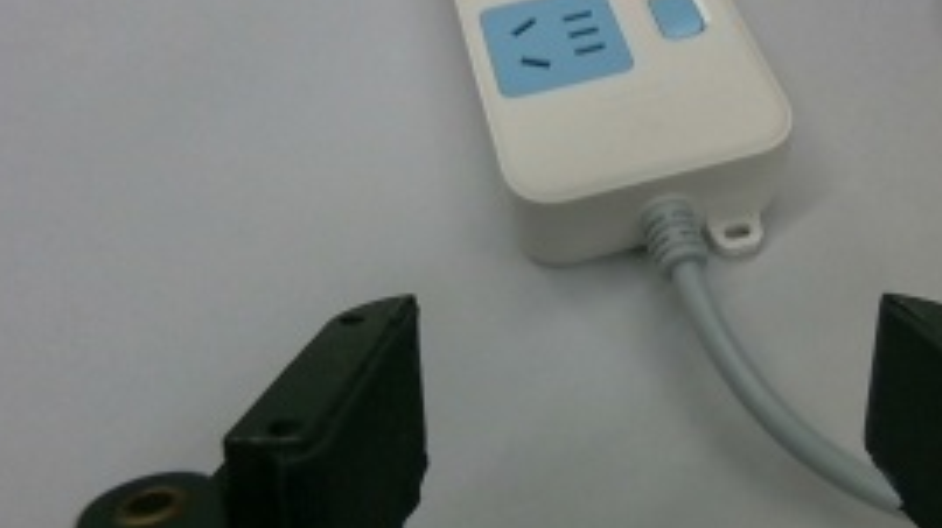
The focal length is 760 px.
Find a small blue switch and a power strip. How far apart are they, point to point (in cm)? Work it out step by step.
Small blue switch: pixel (674, 5), depth ≈ 20.0 cm
Power strip: pixel (635, 106), depth ≈ 18.3 cm
Difference across the image ≈ 3.3 cm
Depth difference = 20.0 − 18.3 = 1.7 cm
Total distance = √(difference across the image² + depth difference²) = √(3.3² + 1.7²) = 3.7 cm
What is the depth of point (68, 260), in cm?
20.6
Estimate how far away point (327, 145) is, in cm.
22.2
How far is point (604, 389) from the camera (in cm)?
18.0
